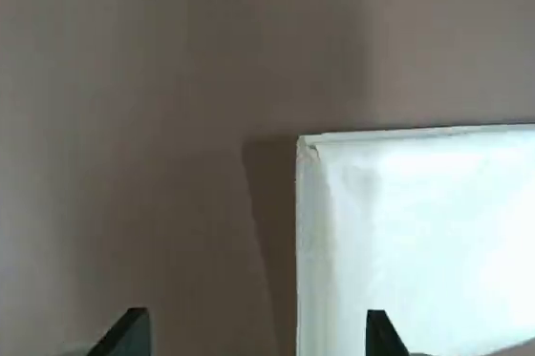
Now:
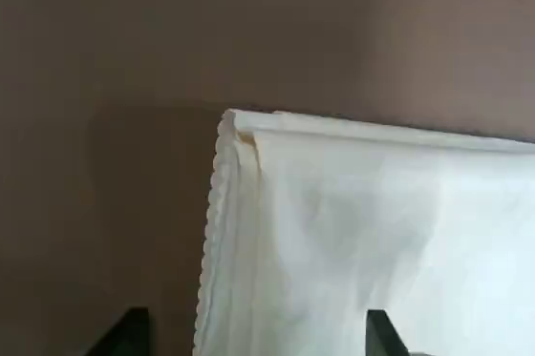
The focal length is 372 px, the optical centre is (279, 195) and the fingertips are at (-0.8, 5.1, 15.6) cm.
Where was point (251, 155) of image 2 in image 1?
[315, 157]
